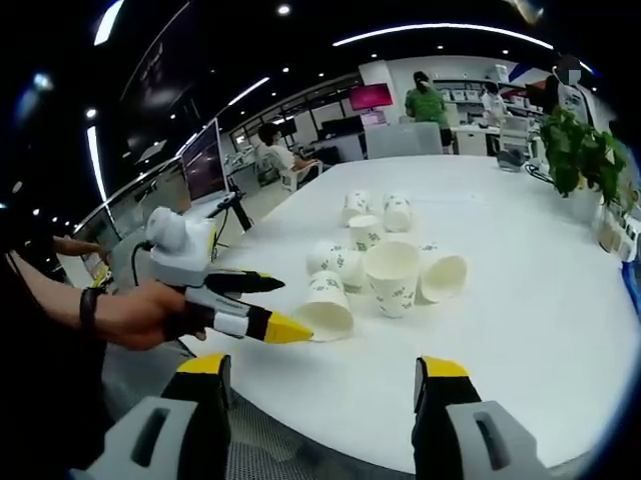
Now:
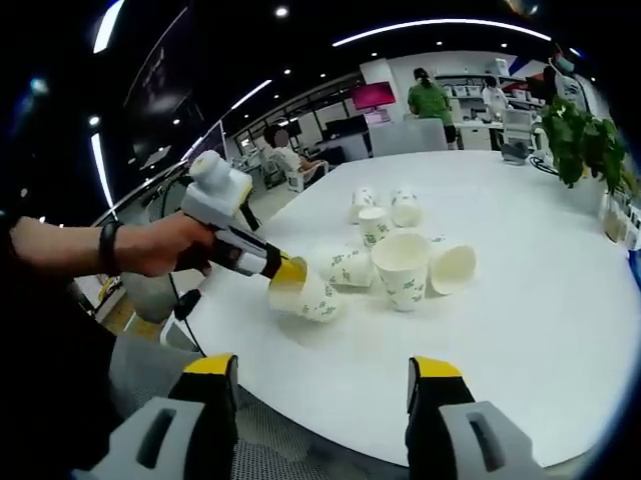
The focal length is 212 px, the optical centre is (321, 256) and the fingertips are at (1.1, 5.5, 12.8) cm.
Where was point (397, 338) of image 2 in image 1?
[386, 344]
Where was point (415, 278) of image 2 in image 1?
[405, 286]
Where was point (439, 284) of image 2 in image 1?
[429, 292]
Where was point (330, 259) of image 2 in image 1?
[319, 263]
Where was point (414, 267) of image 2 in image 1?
[404, 276]
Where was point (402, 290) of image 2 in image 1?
[391, 298]
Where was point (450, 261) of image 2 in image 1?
[440, 270]
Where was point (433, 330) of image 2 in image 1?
[422, 337]
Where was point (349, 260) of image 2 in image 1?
[338, 265]
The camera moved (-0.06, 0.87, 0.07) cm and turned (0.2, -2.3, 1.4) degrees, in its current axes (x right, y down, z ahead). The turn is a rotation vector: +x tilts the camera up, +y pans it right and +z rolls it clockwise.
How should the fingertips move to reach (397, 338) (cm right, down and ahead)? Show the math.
In image 1: (386, 344)
Lens distortion: small
Without the rotation = (386, 344) rotated by (-0.2, 2.3, -1.4) degrees = (398, 344)
Disparity in y = 344 - 338 = 6 px, too small to triangulate
Estimated depth ≈ 23.8 cm
Right of the camera ≈ 9.5 cm
Down from the camera ≈ 10.2 cm
Offset = (right, down, depth) - fingertips = (9.5, 10.2, 23.8) - (1.1, 5.5, 12.8) = (8.4, 4.7, 11.0) cm
Between the fingers? no
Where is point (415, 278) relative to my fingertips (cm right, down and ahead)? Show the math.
In image 1: (405, 286)
Lens distortion: small
Without the rotation = (405, 286) rotated by (-0.2, 2.3, -1.4) degrees = (416, 285)
Disparity in y = 285 - 278 = 7 px, too small to triangulate
Estimated depth ≈ 22.5 cm
Right of the camera ≈ 10.8 cm
Down from the camera ≈ 2.5 cm
Offset = (right, down, depth) - fingertips = (10.8, 2.5, 22.5) - (1.1, 5.5, 12.8) = (9.7, -3.0, 9.7) cm
Between the fingers? no
